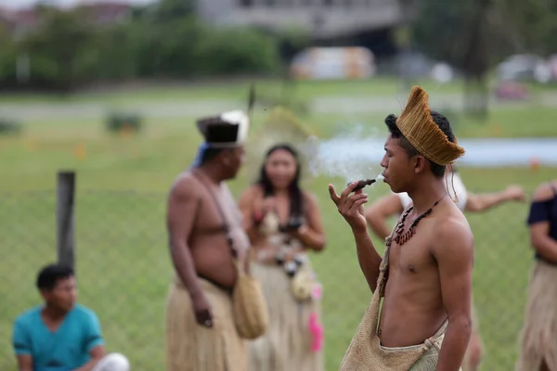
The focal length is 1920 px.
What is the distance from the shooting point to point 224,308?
10.2 metres

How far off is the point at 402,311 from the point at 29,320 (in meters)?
3.76

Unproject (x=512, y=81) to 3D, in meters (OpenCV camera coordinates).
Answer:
(8.34, -3.72, 68.14)

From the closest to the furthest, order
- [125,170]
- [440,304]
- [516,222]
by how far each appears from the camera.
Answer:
[440,304]
[516,222]
[125,170]

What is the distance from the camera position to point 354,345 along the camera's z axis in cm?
703

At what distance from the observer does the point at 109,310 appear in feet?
50.0

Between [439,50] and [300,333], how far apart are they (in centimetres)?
5865

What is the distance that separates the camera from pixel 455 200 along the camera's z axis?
690 centimetres

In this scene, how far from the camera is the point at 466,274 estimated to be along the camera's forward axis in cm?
649

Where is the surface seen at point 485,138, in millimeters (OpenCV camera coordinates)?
(4159, -944, 38566)

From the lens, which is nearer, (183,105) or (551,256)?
(551,256)

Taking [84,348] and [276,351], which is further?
[276,351]

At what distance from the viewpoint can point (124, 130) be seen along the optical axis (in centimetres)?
4503

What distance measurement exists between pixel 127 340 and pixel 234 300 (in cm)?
378

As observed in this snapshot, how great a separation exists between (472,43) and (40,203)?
3184cm

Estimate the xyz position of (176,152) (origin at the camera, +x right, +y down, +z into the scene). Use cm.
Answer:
(-199, -65, 3756)

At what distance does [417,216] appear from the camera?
6.84 m

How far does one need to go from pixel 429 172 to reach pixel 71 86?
66.8 m

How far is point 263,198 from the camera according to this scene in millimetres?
12382

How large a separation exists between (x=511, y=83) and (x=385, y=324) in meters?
58.6

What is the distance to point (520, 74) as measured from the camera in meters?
73.9

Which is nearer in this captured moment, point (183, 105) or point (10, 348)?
point (10, 348)

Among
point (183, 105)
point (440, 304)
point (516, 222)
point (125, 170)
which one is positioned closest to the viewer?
point (440, 304)
